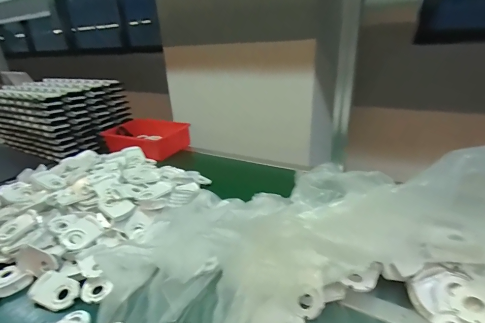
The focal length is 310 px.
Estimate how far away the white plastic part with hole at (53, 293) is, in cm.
55.2
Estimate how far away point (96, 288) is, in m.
0.547
